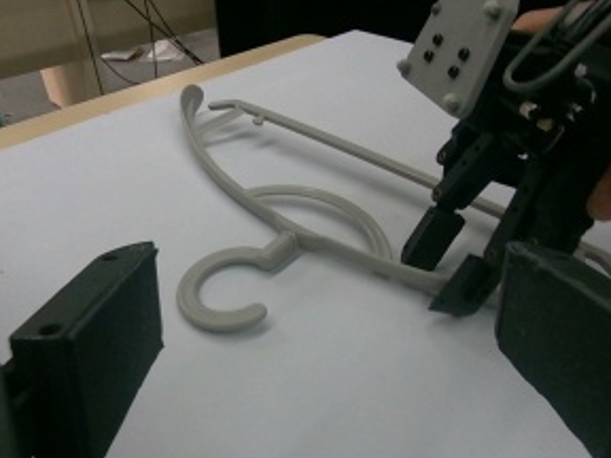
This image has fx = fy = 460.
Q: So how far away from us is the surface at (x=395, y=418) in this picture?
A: approx. 8.2 inches
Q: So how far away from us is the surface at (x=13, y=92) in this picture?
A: approx. 84.7 inches
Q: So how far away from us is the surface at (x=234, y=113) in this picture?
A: approx. 17.4 inches
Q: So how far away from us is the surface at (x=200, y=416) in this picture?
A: approx. 8.1 inches
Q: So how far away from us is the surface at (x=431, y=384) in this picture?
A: approx. 8.8 inches
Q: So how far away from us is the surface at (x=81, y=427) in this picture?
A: approx. 2.7 inches
